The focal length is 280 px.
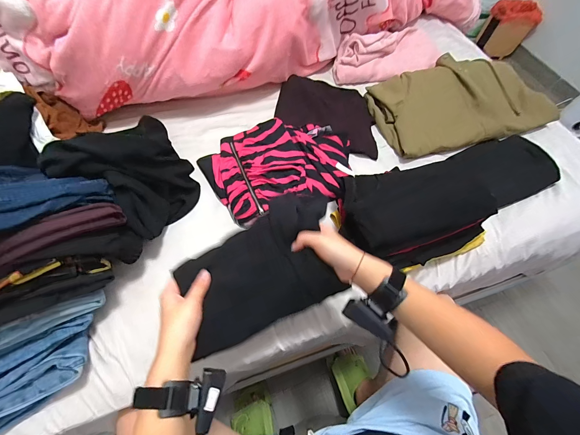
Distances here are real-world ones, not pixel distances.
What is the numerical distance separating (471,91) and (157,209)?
2.911ft

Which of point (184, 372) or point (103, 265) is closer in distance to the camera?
point (184, 372)

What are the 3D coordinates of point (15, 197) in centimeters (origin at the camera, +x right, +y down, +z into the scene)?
(-39.4, -2.9, 40.3)

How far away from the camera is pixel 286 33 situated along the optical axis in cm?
72.9

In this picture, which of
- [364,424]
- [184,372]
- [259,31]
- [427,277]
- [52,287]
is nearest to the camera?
[184,372]

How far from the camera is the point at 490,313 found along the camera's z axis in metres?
1.148

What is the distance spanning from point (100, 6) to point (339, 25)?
2.015 feet

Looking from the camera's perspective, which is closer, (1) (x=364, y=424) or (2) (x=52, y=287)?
(2) (x=52, y=287)

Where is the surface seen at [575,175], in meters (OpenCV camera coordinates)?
(0.726, -0.106, 0.713)

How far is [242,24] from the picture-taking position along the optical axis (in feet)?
2.266

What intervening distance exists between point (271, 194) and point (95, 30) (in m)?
0.499

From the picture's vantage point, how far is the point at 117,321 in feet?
1.691

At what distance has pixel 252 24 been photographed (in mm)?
693

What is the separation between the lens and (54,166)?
0.499m

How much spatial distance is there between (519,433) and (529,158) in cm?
67.5

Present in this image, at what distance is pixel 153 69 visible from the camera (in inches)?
25.92

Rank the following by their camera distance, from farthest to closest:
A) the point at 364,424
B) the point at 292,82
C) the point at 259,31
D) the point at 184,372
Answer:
1. the point at 292,82
2. the point at 259,31
3. the point at 364,424
4. the point at 184,372

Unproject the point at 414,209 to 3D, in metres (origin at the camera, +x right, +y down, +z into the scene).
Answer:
(0.249, -0.017, 0.563)

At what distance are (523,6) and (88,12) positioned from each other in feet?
7.435

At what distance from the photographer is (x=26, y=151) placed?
1.872 feet

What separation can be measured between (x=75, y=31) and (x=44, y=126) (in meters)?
0.208

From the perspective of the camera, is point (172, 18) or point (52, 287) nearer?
point (52, 287)

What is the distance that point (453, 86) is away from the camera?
80.9 cm
